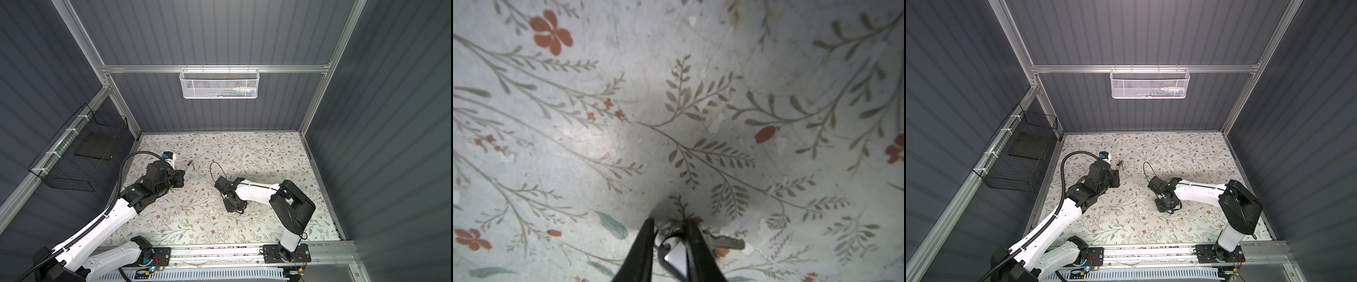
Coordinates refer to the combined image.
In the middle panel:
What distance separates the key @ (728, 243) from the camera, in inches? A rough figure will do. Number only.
4
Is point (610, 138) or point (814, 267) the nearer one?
point (610, 138)
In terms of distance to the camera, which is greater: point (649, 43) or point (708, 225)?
point (708, 225)
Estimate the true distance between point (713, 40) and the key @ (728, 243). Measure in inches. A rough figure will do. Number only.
4
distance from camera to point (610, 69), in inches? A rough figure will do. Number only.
3
